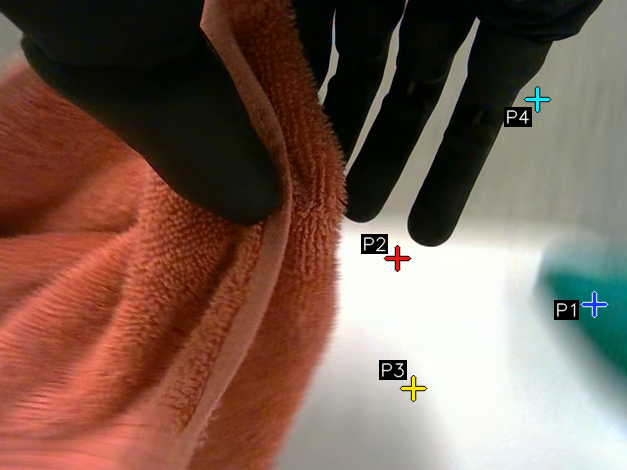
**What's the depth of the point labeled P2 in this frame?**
The distance between the lens and the point labeled P2 is 471 millimetres.

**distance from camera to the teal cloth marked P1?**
From the viewpoint of this photo, the teal cloth marked P1 is 326 millimetres away.

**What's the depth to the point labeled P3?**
The point labeled P3 has a depth from the camera of 272 millimetres.

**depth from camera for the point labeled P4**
The point labeled P4 is at a depth of 556 millimetres.

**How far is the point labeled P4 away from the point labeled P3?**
Measured point to point, the point labeled P4 and the point labeled P3 are 488 millimetres apart.

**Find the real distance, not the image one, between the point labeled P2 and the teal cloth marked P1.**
The segment joining the point labeled P2 and the teal cloth marked P1 has a length of 201 millimetres.

